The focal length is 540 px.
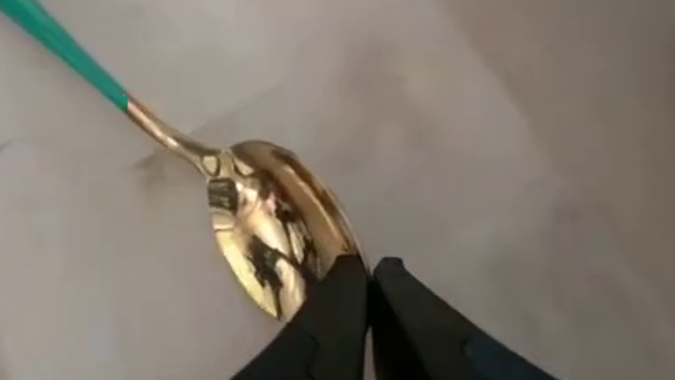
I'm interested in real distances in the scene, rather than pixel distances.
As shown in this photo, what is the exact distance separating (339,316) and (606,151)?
0.08m

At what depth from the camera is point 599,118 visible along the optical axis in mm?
126

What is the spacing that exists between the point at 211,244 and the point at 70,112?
0.05 m

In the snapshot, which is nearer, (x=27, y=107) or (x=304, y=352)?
(x=304, y=352)

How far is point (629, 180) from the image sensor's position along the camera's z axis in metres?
0.12

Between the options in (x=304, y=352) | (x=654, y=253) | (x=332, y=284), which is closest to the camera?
(x=304, y=352)

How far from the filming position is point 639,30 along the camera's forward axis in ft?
0.43

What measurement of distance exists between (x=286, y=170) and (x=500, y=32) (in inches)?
2.51

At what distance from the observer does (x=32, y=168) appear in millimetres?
133

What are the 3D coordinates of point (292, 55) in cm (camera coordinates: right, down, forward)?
(-1.2, -3.5, 13.7)

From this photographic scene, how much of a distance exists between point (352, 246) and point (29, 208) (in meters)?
0.08

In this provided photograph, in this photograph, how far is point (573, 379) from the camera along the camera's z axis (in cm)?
11.0

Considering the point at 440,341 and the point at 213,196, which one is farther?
the point at 213,196

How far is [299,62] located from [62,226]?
0.07m

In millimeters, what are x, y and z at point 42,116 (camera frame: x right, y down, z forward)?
(-78, -19, 137)

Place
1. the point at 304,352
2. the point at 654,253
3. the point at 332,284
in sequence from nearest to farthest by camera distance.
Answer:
the point at 304,352 < the point at 332,284 < the point at 654,253

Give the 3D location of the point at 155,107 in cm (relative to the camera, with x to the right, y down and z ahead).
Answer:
(-4.7, -2.1, 13.6)

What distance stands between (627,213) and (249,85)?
0.306 ft

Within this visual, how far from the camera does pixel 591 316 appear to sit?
0.372 ft

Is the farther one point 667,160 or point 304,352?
point 667,160

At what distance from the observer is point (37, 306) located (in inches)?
4.86

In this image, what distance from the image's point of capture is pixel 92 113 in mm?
137

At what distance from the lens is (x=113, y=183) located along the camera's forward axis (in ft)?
0.43
